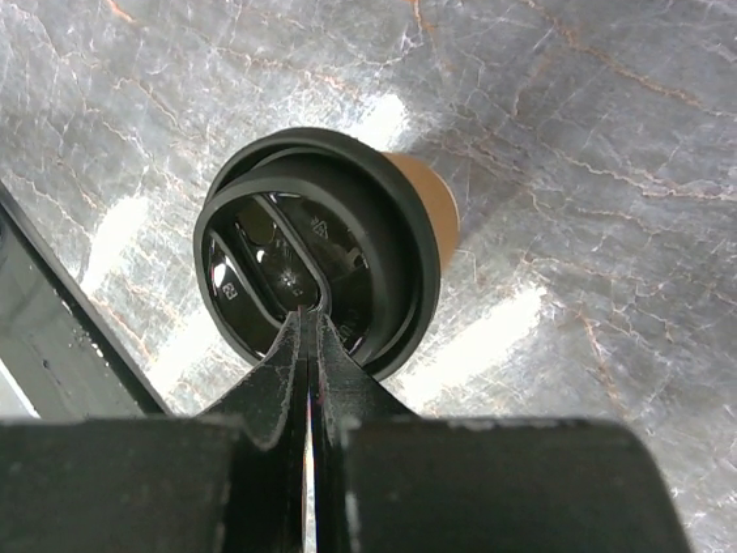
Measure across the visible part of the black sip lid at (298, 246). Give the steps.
True size ~ 7.7 cm
Edge pixels: (194, 235), (438, 263)
Apparent size = sqrt((438 - 194)**2 + (263 - 235)**2) = 246 px
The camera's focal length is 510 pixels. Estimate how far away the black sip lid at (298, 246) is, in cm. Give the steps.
Distance from the camera = focal length * true size / apparent size = 510 * 7.7 / 246 = 16.0 cm
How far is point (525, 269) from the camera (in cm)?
22.6
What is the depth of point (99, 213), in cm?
35.2
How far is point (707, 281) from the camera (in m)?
0.195
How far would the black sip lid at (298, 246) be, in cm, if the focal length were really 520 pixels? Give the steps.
Distance from the camera = focal length * true size / apparent size = 520 * 7.7 / 246 = 16.3 cm
